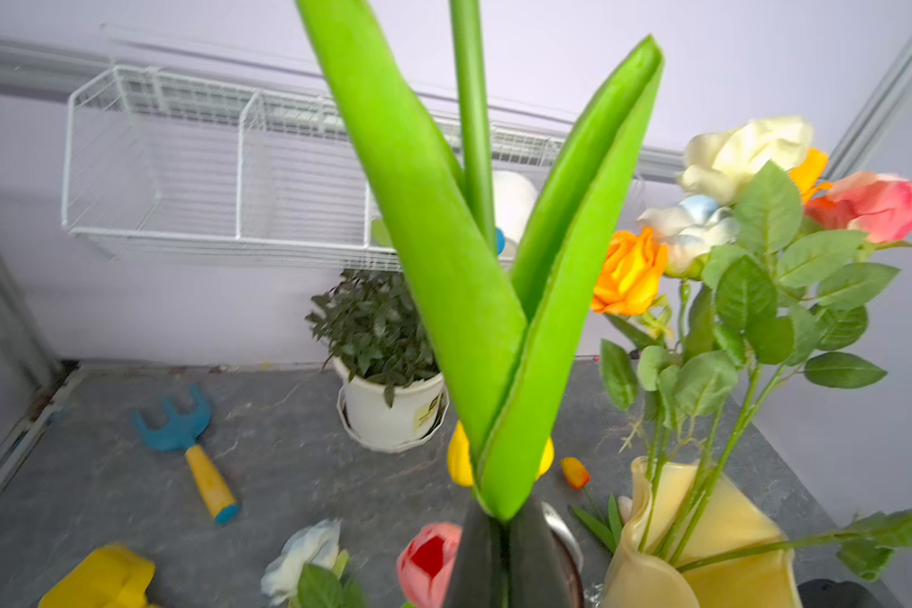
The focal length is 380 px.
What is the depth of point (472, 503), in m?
0.09
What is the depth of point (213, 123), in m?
0.43
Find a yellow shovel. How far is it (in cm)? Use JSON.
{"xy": [98, 598], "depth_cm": 35.3}
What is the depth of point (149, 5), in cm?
37.1
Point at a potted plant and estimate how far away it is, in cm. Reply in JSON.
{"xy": [366, 319], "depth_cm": 47.1}
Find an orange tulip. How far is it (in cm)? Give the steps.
Location: (627, 289)
Endpoints: (618, 314), (647, 227)
Size in the image = sqrt((647 - 618)^2 + (314 - 227)^2) = 92 px
Real size: about 6.9 cm
Distance = focal length * real size / size in the image = 380 * 6.9 / 92 = 28.5 cm
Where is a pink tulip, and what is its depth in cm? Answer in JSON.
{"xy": [427, 560], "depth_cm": 17.1}
